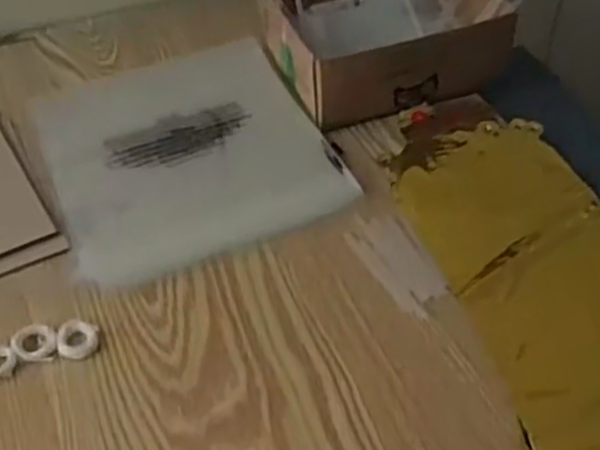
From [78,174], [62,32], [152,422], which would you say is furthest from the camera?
[62,32]

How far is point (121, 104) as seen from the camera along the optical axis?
0.694 m

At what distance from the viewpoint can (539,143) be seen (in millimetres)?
627

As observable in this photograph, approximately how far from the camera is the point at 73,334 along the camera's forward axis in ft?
1.670

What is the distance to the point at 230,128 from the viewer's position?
64.8 centimetres

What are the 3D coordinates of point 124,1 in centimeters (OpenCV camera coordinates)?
(-18.1, -23.1, 81.3)

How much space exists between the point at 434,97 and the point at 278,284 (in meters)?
0.229

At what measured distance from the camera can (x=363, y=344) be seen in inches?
19.81

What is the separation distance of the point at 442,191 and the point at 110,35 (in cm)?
38.2

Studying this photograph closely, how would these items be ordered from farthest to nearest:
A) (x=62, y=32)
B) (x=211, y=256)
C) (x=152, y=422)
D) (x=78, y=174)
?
(x=62, y=32), (x=78, y=174), (x=211, y=256), (x=152, y=422)

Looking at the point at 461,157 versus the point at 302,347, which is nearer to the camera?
the point at 302,347

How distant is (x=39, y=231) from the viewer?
0.577m

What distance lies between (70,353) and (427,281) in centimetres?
23.9

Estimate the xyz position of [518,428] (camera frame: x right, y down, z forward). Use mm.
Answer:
(129, 120, 455)

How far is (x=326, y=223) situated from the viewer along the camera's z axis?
573mm

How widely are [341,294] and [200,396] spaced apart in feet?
0.389

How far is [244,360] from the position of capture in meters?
0.495

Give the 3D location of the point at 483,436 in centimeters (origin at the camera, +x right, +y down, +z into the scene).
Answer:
(10.8, 12.4, 45.3)

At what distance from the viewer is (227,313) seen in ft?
1.710

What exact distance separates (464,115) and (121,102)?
301 mm

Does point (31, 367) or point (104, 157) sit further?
point (104, 157)

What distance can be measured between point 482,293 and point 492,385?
0.249 feet
